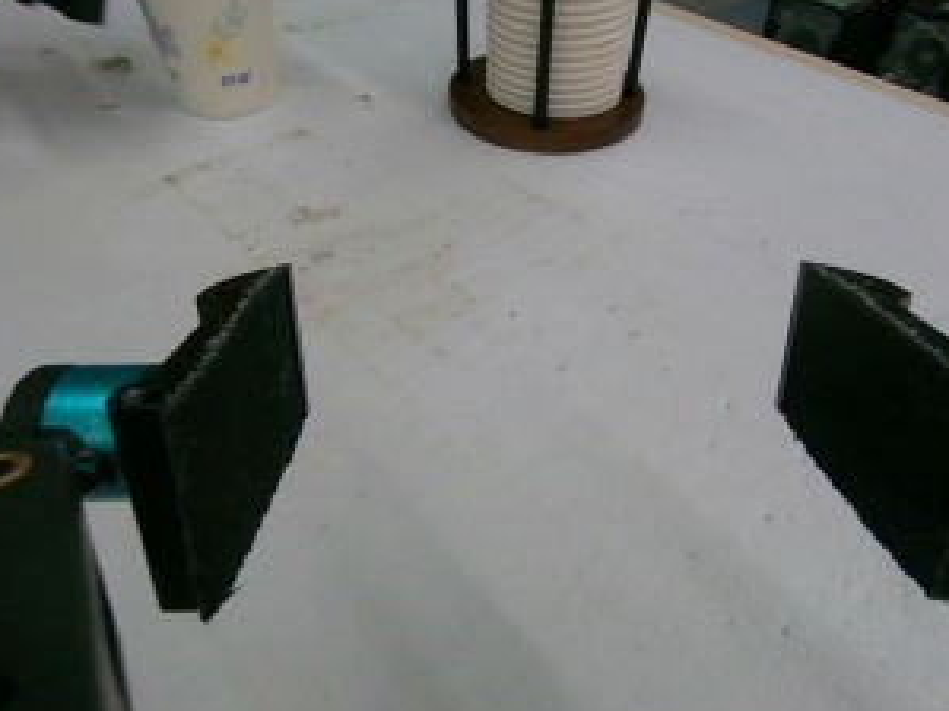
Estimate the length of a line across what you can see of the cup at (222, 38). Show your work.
Physical size: about 5.6 cm
Edge pixels: (158, 42), (275, 35)
Size in pixels = sqrt((275 - 158)^2 + (42 - 35)^2) = 117 px
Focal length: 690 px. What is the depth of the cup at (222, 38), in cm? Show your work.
Distance = focal length * physical size / size in pixels = 690 * 5.6 / 117 = 33.0 cm
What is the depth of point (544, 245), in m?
0.289
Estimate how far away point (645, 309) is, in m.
0.262
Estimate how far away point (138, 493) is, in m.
0.071
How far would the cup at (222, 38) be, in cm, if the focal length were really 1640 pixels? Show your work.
Distance = focal length * physical size / size in pixels = 1640 * 5.6 / 117 = 78.5 cm
